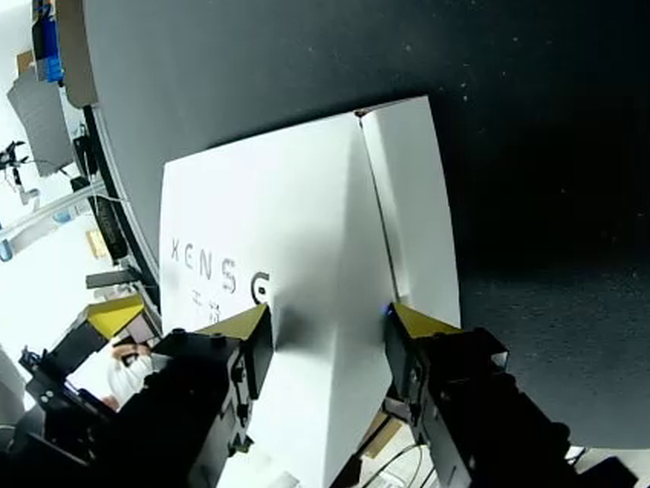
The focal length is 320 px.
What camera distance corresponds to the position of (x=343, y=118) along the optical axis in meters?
0.093

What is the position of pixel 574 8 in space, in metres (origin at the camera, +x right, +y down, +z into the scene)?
(0.076, -0.066, 0.054)

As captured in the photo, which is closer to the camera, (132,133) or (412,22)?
(412,22)

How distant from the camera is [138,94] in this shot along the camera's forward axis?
1.041ft

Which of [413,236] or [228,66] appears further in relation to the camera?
[228,66]

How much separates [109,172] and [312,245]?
1339mm

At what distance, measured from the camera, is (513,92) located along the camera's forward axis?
8.4 cm

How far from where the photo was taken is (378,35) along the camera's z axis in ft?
0.346

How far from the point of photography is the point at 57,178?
7.056 feet

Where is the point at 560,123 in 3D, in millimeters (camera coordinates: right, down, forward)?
(76, -36, 78)

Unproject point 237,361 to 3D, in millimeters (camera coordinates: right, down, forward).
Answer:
(-24, 33, 83)

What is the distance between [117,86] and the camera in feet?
1.261

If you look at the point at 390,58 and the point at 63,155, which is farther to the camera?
the point at 63,155

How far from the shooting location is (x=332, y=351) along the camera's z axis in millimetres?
106

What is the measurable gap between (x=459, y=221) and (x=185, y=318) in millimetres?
176

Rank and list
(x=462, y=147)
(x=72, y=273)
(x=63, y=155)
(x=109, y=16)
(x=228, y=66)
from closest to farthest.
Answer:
1. (x=462, y=147)
2. (x=228, y=66)
3. (x=109, y=16)
4. (x=63, y=155)
5. (x=72, y=273)

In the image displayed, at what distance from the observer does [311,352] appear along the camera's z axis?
113 millimetres

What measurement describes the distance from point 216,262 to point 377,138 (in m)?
0.104

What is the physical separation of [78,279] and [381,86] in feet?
11.553

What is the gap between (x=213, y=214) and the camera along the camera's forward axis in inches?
6.15

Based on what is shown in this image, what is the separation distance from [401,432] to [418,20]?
1.885 metres

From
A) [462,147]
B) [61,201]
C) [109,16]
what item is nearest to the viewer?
[462,147]

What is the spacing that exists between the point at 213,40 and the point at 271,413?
22.2 centimetres
